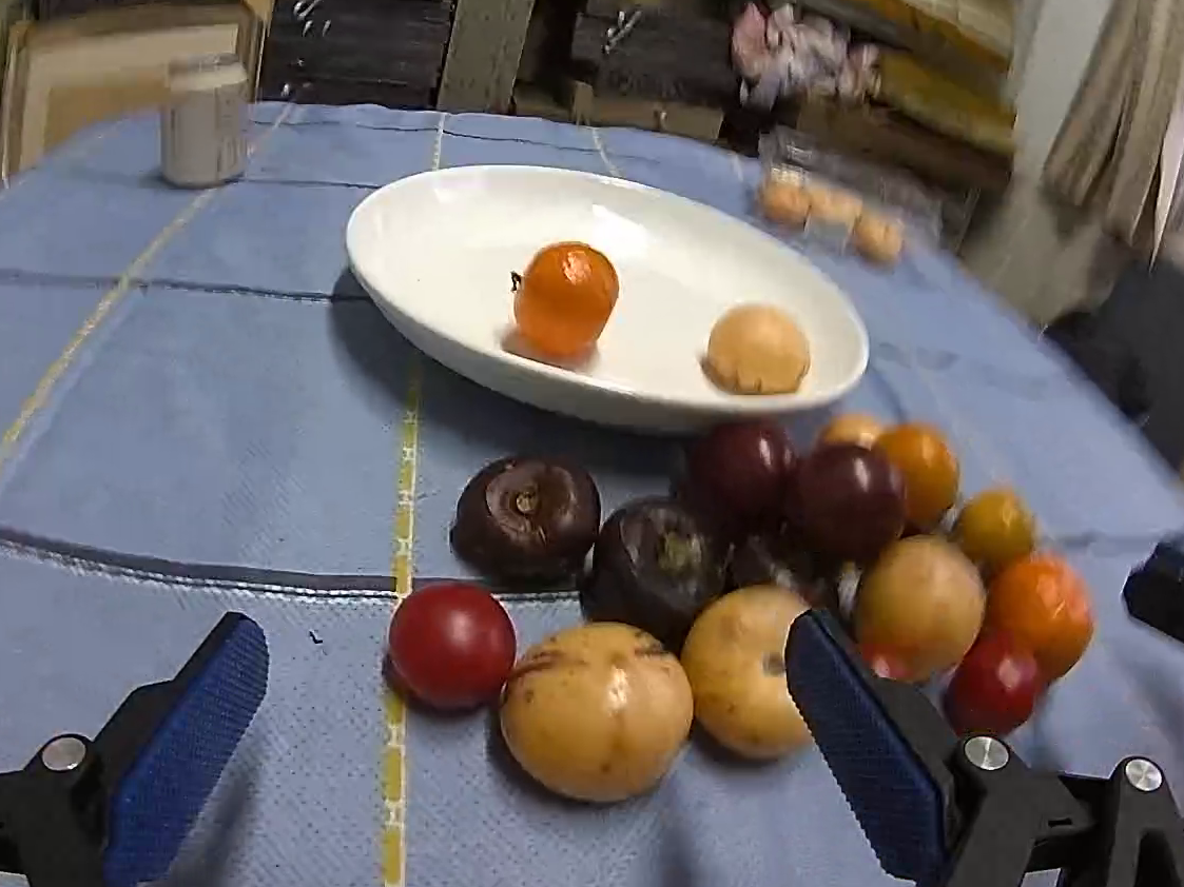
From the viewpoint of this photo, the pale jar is 36 cm away.
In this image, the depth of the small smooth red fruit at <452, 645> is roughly 15 cm.
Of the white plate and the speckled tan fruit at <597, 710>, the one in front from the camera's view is the speckled tan fruit.
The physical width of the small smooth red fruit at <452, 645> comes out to 3 cm.
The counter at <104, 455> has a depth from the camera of 20 cm.
